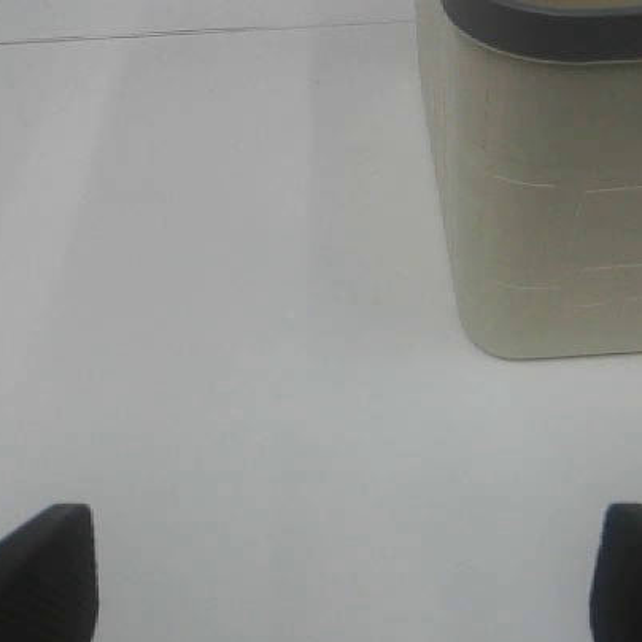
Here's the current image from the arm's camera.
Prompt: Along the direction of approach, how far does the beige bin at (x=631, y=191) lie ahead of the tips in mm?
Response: Approximately 226 mm.

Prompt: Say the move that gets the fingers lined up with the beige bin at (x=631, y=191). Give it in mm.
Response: Right by 122 mm, then up by 18 mm.

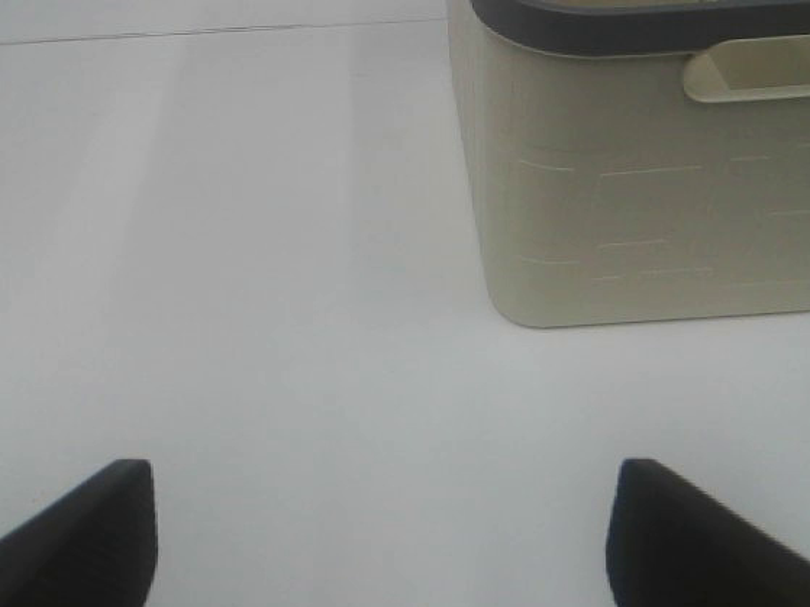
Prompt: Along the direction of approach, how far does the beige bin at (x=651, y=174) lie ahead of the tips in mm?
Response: Approximately 227 mm.

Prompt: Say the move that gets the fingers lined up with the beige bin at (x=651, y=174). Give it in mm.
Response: Right by 126 mm, then up by 18 mm.

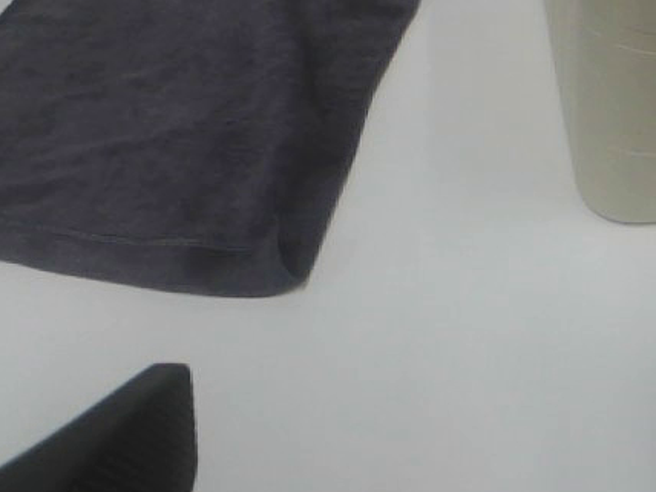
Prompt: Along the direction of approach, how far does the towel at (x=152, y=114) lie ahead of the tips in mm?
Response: Approximately 393 mm.

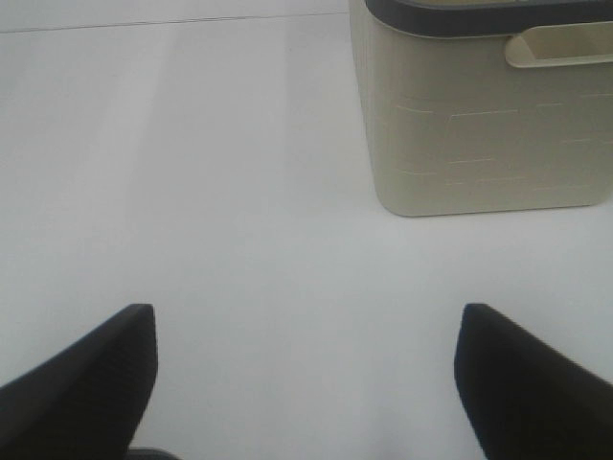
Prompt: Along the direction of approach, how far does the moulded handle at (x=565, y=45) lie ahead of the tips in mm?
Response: Approximately 216 mm.

